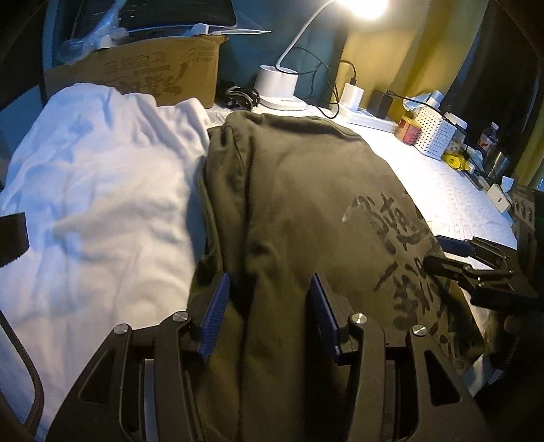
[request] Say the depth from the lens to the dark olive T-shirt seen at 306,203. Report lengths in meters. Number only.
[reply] 0.163
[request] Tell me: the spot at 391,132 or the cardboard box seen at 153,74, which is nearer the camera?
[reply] cardboard box seen at 153,74
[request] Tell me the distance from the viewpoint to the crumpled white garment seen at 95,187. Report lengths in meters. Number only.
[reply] 0.115
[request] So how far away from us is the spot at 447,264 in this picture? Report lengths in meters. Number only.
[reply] 0.141
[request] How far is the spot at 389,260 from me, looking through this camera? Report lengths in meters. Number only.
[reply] 0.149
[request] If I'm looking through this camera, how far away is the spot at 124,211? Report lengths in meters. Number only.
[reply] 0.121
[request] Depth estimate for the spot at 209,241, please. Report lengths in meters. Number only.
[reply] 0.123
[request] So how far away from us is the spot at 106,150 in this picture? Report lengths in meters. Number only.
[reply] 0.134
